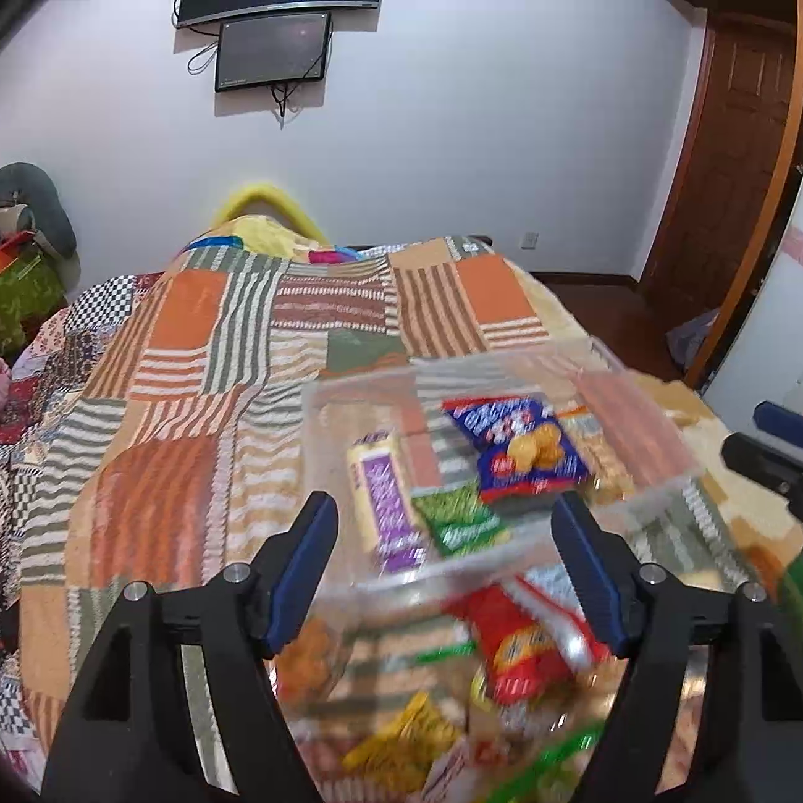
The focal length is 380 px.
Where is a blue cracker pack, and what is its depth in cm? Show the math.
Location: (526, 453)
Endpoints: (478, 457), (557, 422)
Size in the image = √((557 - 478)² + (457 - 422)²) = 86 px
Real size ≈ 6.2 cm
Depth = focal length · real size / size in the image = 380 · 6.2 / 86 = 27.4 cm
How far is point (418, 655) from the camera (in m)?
0.192
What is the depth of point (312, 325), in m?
0.518
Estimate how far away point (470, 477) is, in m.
0.294
